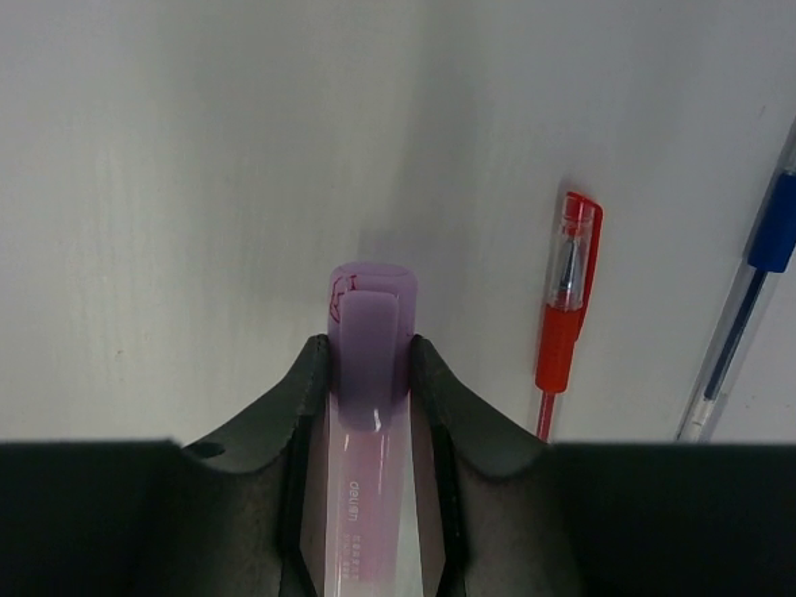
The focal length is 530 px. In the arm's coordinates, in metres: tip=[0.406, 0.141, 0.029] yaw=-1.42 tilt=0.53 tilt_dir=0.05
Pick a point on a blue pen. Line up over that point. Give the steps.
Blue pen: pixel (756, 273)
Going straight down, the gripper lands at: (372, 347)
Error right in the image ≈ 0.125 m
Error up in the image ≈ 0.012 m
Image right, in the arm's axes = (cos(yaw), sin(yaw)) = (cos(-1.42), sin(-1.42)) = (0.150, -0.989)
Image up, in the arm's axes = (-sin(yaw), cos(yaw)) = (0.989, 0.150)
Move = error right × image right + error up × image up = 0.125 × (0.150, -0.989) + 0.012 × (0.989, 0.150) = (0.031, -0.122) m
Goal = tip + move = (0.406, 0.141) + (0.031, -0.122) = (0.437, 0.019) m
Distance to move = √(0.031² + (-0.122)²) = 0.126 m
Lined up before the move (within 0.02 m)? 0.126 ≥ 0.02, so no
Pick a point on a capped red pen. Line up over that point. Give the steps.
Capped red pen: pixel (564, 311)
Going straight down, the gripper lands at: (372, 347)
Error right in the image ≈ 0.061 m
Error up in the image ≈ 0.004 m
Image right, in the arm's axes = (cos(yaw), sin(yaw)) = (cos(-1.42), sin(-1.42)) = (0.150, -0.989)
Image up, in the arm's axes = (-sin(yaw), cos(yaw)) = (0.989, 0.150)
Move = error right × image right + error up × image up = 0.061 × (0.150, -0.989) + 0.004 × (0.989, 0.150) = (0.013, -0.060) m
Goal = tip + move = (0.406, 0.141) + (0.013, -0.060) = (0.419, 0.081) m
Distance to move = √(0.013² + (-0.060)²) = 0.061 m
Lined up before the move (within 0.02 m)? 0.061 ≥ 0.02, so no
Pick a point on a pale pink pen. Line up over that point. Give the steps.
Pale pink pen: pixel (373, 320)
Going straight down, the gripper lands at: (372, 347)
Error right in the image ≈ 0.001 m
Error up in the image ≈ 0.013 m
Image right, in the arm's axes = (cos(yaw), sin(yaw)) = (cos(-1.42), sin(-1.42)) = (0.150, -0.989)
Image up, in the arm's axes = (-sin(yaw), cos(yaw)) = (0.989, 0.150)
Move = error right × image right + error up × image up = 0.001 × (0.150, -0.989) + 0.013 × (0.989, 0.150) = (0.013, 0.001) m
Goal = tip + move = (0.406, 0.141) + (0.013, 0.001) = (0.419, 0.142) m
Distance to move = √(0.013² + 0.001²) = 0.013 m
Lined up before the move (within 0.02 m)? 0.013 < 0.02, so yes
